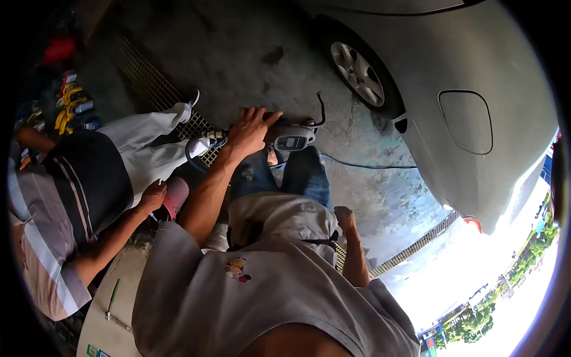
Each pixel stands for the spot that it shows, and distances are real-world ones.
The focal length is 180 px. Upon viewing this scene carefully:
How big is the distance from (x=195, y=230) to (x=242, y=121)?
27.6 cm

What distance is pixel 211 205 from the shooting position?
1.197ft

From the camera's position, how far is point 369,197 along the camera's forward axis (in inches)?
57.91

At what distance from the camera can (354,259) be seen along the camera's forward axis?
18.96 inches

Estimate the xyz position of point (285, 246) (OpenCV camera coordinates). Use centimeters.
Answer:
(-0.2, 14.2, 39.2)

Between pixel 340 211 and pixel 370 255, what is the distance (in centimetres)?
178.8

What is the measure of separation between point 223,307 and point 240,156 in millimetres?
309

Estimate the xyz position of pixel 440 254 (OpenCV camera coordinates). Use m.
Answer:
(2.477, 1.144, 1.971)

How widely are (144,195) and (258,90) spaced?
934mm

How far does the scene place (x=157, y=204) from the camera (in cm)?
50.6

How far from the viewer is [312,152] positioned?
75.6 centimetres

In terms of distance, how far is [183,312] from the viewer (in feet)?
0.511

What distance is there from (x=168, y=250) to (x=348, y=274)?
449 mm

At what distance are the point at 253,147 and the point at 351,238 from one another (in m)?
0.417

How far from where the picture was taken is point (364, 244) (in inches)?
73.67

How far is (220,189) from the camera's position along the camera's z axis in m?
0.383

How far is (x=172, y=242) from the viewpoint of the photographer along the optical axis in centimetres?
25.3

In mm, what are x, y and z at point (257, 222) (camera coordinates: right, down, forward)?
(-76, 101, 460)
